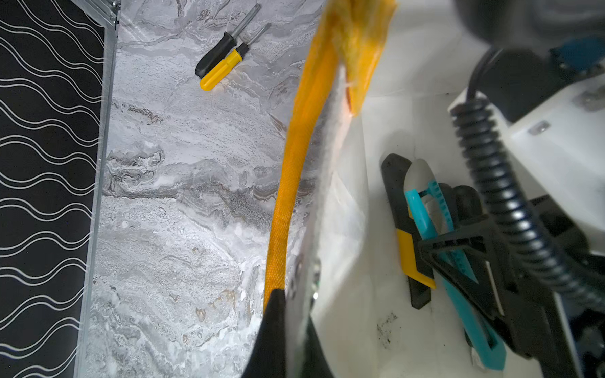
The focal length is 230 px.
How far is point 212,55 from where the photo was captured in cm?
32.5

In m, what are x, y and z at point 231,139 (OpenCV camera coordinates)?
(-0.104, -0.068, 0.321)

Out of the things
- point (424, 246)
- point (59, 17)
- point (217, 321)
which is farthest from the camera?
point (59, 17)

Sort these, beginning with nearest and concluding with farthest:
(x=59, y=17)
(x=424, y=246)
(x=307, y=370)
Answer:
(x=307, y=370), (x=424, y=246), (x=59, y=17)

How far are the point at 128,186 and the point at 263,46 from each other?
29.3 cm

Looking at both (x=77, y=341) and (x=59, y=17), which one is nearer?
(x=77, y=341)

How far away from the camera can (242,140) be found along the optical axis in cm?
31.8

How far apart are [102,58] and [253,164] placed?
0.410 metres

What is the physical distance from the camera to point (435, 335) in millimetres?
263

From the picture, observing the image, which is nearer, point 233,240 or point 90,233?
point 233,240

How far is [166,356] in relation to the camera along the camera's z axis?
292 millimetres

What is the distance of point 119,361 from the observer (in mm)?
303

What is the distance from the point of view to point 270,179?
0.305 metres

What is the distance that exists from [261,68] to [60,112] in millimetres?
345

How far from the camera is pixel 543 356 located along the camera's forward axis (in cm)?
11.7

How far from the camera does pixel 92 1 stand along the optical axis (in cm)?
39.6

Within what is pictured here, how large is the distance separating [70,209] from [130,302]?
7.02 inches

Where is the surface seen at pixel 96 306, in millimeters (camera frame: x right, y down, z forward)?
(-300, 160, 322)

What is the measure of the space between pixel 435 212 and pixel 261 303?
21.7 cm

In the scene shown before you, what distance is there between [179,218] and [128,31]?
35.0cm

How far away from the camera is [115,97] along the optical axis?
37.1cm

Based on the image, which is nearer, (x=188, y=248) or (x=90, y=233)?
(x=188, y=248)

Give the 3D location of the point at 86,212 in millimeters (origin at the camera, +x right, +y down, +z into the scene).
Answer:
(-360, 36, 359)
